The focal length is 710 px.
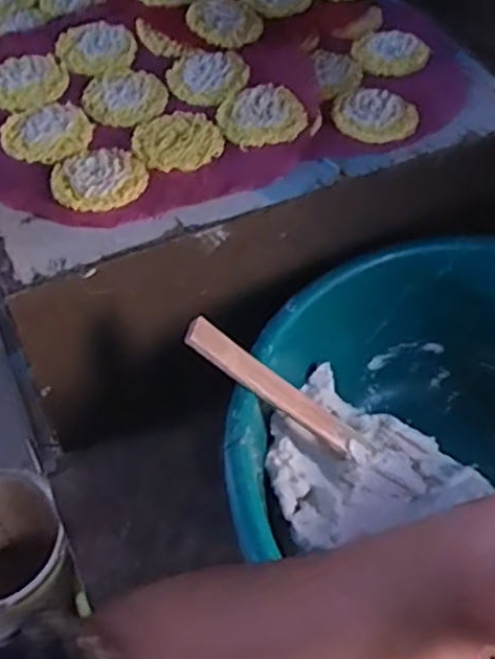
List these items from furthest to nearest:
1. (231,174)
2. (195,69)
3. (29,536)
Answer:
(29,536) → (195,69) → (231,174)

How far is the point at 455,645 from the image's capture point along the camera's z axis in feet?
0.945

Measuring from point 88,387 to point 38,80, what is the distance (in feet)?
0.964

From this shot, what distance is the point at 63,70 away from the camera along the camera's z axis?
67.2cm

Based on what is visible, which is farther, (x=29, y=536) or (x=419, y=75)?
(x=29, y=536)

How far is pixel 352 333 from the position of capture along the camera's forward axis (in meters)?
0.683

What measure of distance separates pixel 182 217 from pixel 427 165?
0.230 meters

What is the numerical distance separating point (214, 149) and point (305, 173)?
0.278 ft

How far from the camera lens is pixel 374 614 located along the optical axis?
0.295m

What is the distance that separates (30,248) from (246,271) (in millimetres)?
181

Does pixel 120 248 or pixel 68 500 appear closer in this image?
pixel 120 248

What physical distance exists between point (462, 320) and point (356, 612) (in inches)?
18.57

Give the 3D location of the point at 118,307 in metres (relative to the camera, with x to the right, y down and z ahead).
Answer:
(-0.105, -0.019, 0.586)

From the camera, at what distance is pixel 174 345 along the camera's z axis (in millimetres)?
639

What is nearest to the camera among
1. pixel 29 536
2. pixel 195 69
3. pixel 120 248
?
pixel 120 248

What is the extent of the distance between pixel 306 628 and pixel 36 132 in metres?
0.482

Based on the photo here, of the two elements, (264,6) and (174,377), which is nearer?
(174,377)

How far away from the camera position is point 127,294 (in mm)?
575

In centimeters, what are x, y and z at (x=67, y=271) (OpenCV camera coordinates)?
(-13.5, -4.4, 53.4)

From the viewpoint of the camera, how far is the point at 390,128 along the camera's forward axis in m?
0.641

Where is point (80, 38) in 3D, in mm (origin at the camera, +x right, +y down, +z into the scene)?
(-168, -293, 705)

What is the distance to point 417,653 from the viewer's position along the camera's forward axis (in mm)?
291

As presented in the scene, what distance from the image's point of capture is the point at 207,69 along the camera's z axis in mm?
679
